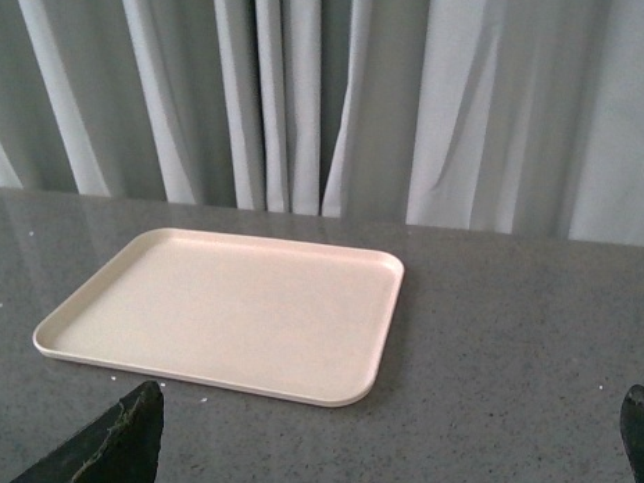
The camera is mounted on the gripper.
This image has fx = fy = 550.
### I'd like the distance from the camera to the spot at x=328, y=314. Answer in cm.
52.4 centimeters.

### Could you check if the spot at x=614, y=279 is closer to the camera than 22 centimeters?
No.

### The spot at x=367, y=369 is less than 20 centimeters from camera, true?
No.

### Along the viewing direction, how far away is the spot at x=555, y=299? Answer in cm.
53.3 centimeters.

